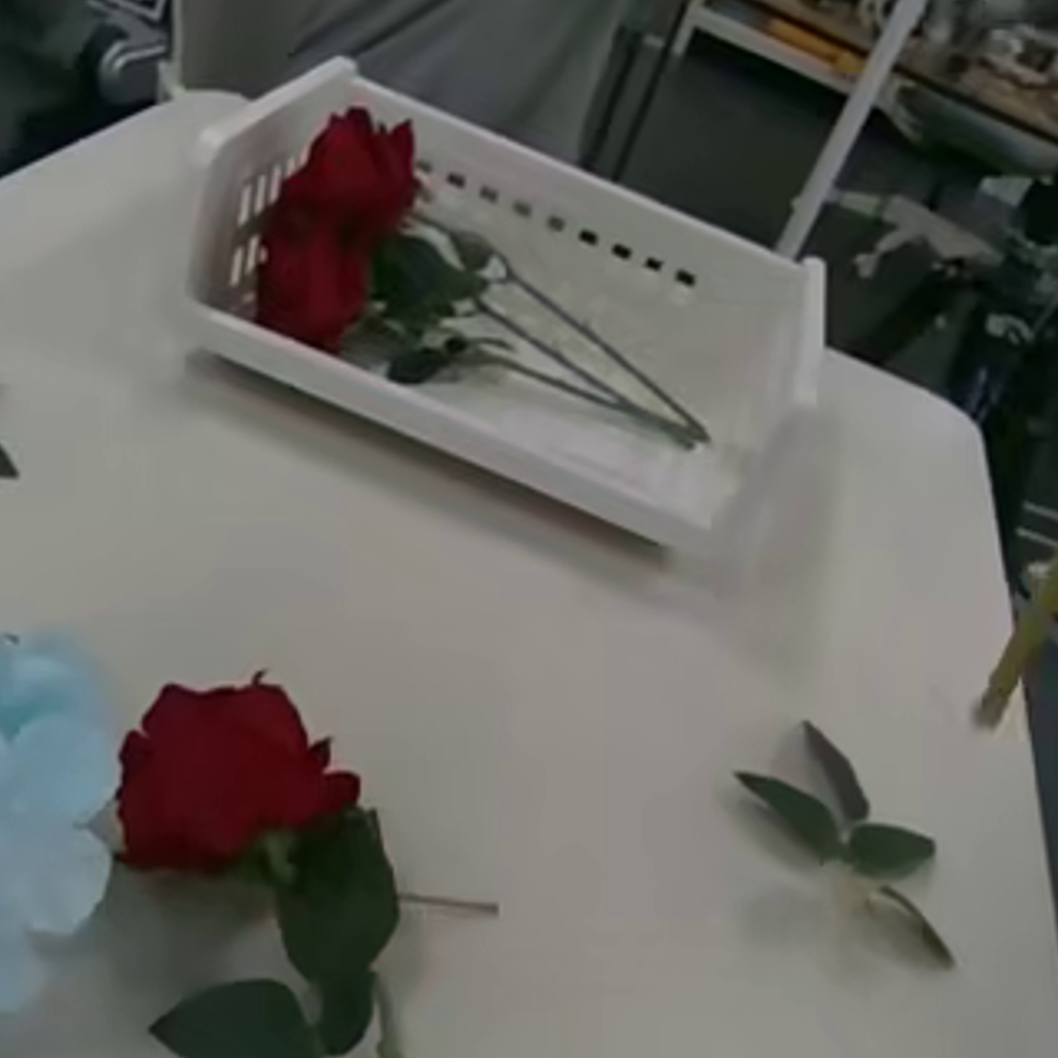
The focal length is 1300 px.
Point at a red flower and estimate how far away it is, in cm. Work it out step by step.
Pixel: (190, 778)
Endpoints: (231, 688), (244, 856)
Span in the image = √((244 − 231)² + (856 − 688)²) = 169 px
Real span ≈ 6.0 cm
Depth = focal length × real span / span in the image = 1300 × 6.0 / 169 = 46.2 cm
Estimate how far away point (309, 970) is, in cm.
44.7
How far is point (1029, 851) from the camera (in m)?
0.66
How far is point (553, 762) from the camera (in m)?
0.59
